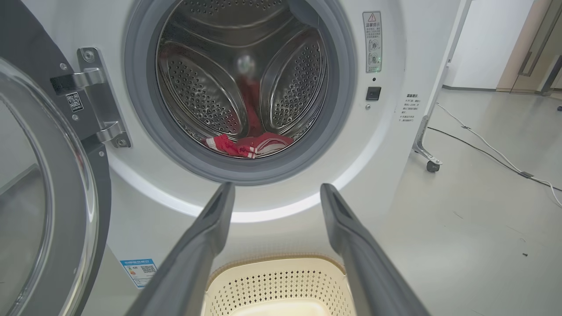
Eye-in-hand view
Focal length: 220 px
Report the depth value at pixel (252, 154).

42.9 cm.

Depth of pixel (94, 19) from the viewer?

23.1 cm.

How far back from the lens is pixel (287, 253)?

46.7 cm.

